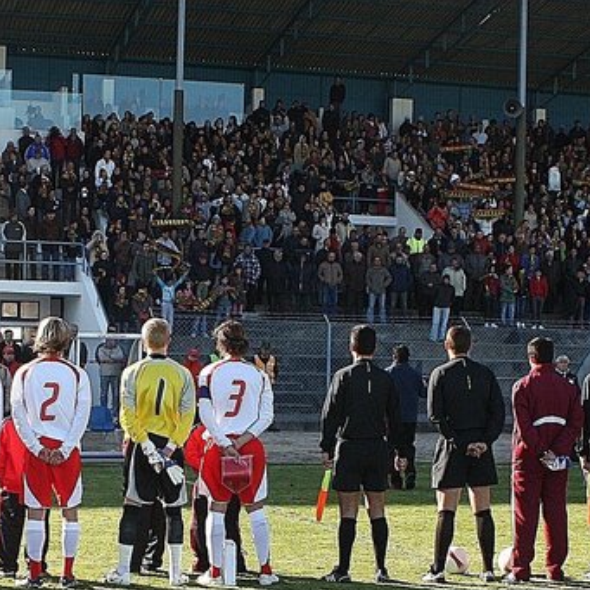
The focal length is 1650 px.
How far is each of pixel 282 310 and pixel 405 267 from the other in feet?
8.21

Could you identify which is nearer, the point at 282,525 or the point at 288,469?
the point at 282,525

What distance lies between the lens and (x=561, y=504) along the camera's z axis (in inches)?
472

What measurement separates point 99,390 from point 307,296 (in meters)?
6.67

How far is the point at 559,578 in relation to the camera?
39.6ft

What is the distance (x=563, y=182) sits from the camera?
3933 cm

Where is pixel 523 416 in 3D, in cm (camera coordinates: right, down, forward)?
(165, 88, 1202)

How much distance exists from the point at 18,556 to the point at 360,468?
2686mm

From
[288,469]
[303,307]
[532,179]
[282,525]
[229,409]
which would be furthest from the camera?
[532,179]

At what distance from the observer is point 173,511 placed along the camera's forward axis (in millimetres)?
11330

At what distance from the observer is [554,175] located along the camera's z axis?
38.6 meters

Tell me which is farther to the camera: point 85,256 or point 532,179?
point 532,179

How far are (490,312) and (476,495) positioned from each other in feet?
65.1

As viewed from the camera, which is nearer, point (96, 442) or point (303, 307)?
point (96, 442)

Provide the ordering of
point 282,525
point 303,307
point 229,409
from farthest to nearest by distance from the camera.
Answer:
1. point 303,307
2. point 282,525
3. point 229,409

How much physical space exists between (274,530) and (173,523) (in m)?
4.04

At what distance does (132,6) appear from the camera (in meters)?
37.3

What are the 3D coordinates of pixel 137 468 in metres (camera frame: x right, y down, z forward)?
(-1.08, 1.19, 11.27)

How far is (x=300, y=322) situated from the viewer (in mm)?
27003

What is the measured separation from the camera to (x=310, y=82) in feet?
143

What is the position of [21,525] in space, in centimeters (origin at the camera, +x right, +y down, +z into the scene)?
(-200, 168, 1197)

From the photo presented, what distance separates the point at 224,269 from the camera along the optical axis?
30381mm

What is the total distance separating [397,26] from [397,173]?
4679 mm
